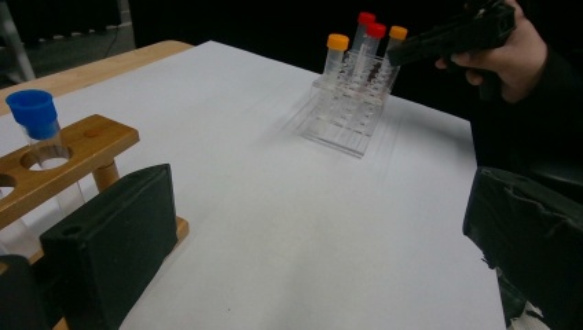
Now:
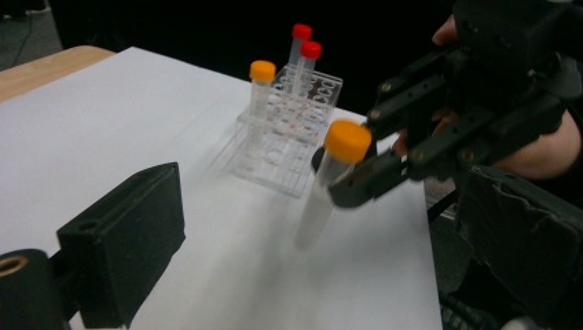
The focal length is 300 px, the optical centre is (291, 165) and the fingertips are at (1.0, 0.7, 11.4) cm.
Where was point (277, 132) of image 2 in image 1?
[346, 95]
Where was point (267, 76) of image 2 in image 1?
[342, 45]
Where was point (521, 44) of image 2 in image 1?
out of view
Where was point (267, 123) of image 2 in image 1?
[338, 87]
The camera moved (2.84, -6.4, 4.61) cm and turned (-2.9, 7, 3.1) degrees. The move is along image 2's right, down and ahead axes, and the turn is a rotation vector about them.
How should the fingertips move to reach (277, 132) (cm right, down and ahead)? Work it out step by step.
Same point in image 1: (346, 95)
Lens distortion: small
Without the rotation = (346, 95) rotated by (2.9, -7, -3.1) degrees = (305, 78)
Disparity in y = 78 - 132 = -54 px
Pixels from centre = 78 - 165 = -87 px
Depth = (focal length · move down - pixels from centre · move ahead) / disparity = (300 · (-6.4) - (-87) · 4.61) / (-54) = (-1920 - (-401.07)) / (-54) = -1518.93 / (-54) = 28.1 cm
Right of the camera = (x - centre x) · depth / focal length = (277 - 291) · 28.1 / 300 = -1.3 cm
Down from the camera = (y - centre y) · depth / focal length = (132 - 165) · 28.1 / 300 = -3.1 cm
Offset = (right, down, depth) - fingertips = (-1.3, -3.1, 28.1) - (1.0, 0.7, 11.4) = (-2.3, -3.8, 16.7) cm
Would the fingertips close on that exact spot? no
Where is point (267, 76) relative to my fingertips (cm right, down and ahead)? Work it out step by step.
Same point in image 1: (342, 45)
Lens distortion: small
Without the rotation = (342, 45) rotated by (2.9, -7, -3.1) degrees = (299, 27)
Disparity in y = 27 - 76 = -49 px
Pixels from centre = 27 - 165 = -138 px
Depth = (focal length · move down - pixels from centre · move ahead) / disparity = (300 · (-6.4) - (-138) · 4.61) / (-49) = (-1920 - (-636.18)) / (-49) = -1283.82 / (-49) = 26.2 cm
Right of the camera = (x - centre x) · depth / focal length = (267 - 291) · 26.2 / 300 = -2.1 cm
Down from the camera = (y - centre y) · depth / focal length = (76 - 165) · 26.2 / 300 = -7.8 cm
Offset = (right, down, depth) - fingertips = (-2.1, -7.8, 26.2) - (1.0, 0.7, 11.4) = (-3.1, -8.5, 14.8) cm
Would the fingertips close on that exact spot? no
